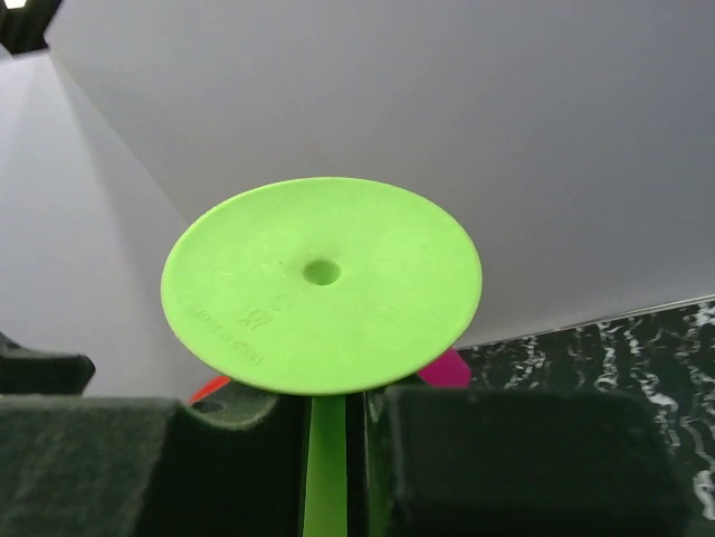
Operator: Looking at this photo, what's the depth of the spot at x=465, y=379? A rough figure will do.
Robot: around 49 cm
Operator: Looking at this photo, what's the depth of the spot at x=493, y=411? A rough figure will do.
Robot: around 3 cm
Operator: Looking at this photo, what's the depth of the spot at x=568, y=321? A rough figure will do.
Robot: around 75 cm
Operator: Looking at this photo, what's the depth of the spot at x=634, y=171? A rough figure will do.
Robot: around 60 cm
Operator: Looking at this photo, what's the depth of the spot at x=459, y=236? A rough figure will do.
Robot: around 11 cm
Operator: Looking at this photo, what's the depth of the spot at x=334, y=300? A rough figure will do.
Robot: around 10 cm
